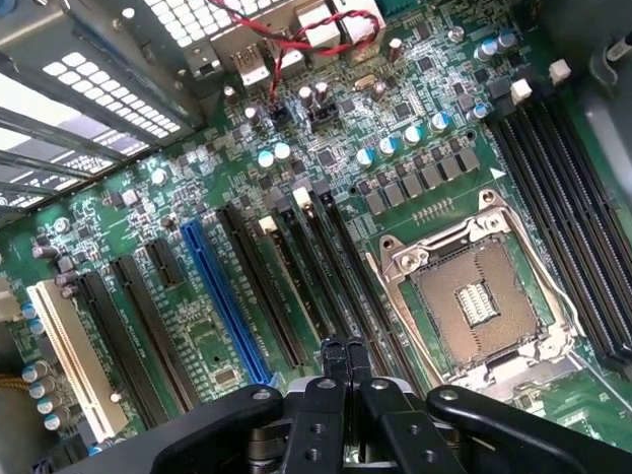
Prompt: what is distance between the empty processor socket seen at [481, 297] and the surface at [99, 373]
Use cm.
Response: 20 centimeters

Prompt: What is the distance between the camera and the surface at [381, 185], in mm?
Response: 207 millimeters

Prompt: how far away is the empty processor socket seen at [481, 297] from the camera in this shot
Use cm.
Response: 21 centimeters

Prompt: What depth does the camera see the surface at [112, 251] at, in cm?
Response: 21 centimeters

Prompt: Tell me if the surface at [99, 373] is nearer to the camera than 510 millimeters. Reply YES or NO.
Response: YES

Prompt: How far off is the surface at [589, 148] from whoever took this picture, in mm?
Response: 206 millimeters

